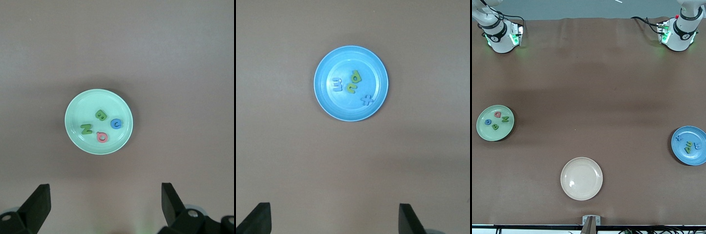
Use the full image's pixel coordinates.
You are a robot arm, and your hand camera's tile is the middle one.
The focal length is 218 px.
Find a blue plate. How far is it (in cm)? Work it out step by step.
Location: (335, 109)
Edges: (351, 45), (351, 121)
Apparent size = 121 - 45 = 76 px
Real size: about 20.0 cm
Distance = focal length * real size / apparent size = 218 * 20.0 / 76 = 57.4 cm
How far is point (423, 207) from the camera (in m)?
0.65
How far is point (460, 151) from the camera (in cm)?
61.9
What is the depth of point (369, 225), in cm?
66.6
